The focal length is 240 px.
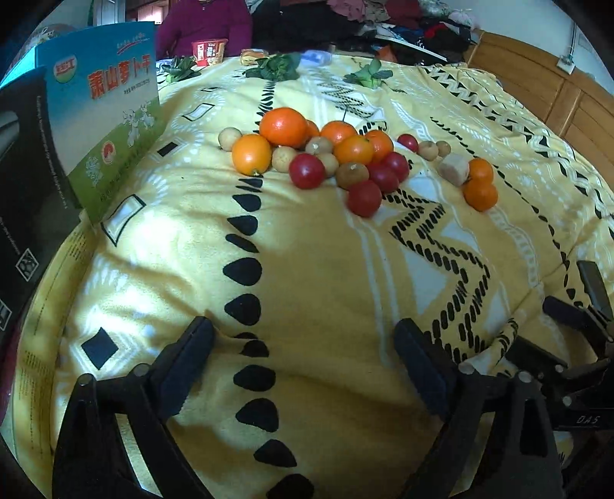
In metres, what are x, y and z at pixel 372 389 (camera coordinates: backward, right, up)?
(-0.079, 0.026, -0.052)

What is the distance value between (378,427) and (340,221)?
0.12 meters

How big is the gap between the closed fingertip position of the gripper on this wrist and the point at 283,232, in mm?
49

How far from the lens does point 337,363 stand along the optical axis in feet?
0.29

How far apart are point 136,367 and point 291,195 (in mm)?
142

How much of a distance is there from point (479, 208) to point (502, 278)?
0.09 m

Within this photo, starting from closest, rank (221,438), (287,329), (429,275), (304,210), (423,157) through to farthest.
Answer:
1. (221,438)
2. (287,329)
3. (429,275)
4. (304,210)
5. (423,157)

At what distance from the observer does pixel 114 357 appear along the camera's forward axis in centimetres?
7.6

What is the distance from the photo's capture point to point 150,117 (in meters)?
0.18

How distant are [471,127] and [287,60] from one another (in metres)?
0.42

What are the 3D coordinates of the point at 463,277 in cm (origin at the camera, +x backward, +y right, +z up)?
(-12.7, 10.0, -1.4)

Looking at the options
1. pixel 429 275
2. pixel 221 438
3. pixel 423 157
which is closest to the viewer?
pixel 221 438

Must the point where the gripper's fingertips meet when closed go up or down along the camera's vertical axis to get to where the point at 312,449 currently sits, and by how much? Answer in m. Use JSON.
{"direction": "down", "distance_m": 0.032}

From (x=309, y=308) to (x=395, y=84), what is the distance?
73.2 centimetres

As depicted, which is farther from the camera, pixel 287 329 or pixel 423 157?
pixel 423 157

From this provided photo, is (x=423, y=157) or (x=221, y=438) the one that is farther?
(x=423, y=157)

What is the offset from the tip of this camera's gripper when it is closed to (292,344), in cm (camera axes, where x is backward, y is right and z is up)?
(3.9, -0.5, -0.1)

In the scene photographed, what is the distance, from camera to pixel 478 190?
0.18 m

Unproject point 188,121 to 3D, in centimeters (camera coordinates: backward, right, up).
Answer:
(-22.5, -14.1, 16.2)

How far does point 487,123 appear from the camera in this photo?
404 millimetres

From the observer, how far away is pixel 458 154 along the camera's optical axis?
0.20 metres

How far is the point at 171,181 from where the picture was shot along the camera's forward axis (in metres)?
0.14

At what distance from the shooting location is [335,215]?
15.7 centimetres

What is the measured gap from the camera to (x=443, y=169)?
0.20 meters

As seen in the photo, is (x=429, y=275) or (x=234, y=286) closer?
(x=234, y=286)

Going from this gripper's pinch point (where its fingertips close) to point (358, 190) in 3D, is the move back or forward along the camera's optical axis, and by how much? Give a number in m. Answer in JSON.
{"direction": "forward", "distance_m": 0.028}

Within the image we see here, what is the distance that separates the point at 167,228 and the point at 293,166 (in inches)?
4.01
